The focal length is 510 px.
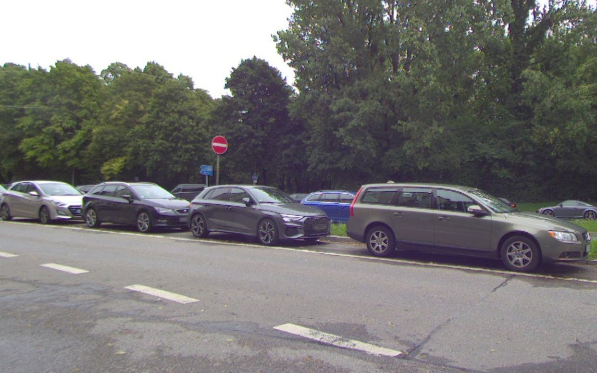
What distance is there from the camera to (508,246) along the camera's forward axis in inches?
356

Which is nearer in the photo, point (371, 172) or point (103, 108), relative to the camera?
point (371, 172)

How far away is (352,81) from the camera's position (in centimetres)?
4490

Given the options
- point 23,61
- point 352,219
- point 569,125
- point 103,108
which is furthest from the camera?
point 23,61

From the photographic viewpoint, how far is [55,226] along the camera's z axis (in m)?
15.6

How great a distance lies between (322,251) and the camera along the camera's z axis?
10612 mm

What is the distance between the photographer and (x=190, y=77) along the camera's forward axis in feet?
249

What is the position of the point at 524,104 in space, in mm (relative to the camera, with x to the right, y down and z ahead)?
(20952, -7307, 46284)

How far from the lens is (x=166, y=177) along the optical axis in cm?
7182

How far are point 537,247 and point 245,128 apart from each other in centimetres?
4521

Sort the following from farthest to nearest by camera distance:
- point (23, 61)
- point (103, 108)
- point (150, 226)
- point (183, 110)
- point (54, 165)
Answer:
point (23, 61) → point (54, 165) → point (103, 108) → point (183, 110) → point (150, 226)

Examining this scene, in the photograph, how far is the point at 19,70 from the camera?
76017 mm

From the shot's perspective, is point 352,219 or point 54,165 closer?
point 352,219

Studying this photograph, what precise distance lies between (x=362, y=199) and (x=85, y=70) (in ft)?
222

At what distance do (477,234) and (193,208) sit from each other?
26.4 ft

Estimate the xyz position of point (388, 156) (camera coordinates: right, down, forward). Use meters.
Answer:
(8.25, -2.64, 46.36)

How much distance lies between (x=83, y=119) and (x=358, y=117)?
1630 inches

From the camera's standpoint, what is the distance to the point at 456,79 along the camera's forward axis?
42866 mm

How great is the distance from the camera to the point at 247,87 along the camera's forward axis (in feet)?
176

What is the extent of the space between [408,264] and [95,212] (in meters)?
11.7

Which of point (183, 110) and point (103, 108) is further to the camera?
point (103, 108)

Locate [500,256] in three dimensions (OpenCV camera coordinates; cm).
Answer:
(366, 122, 908)

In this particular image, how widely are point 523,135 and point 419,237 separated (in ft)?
137
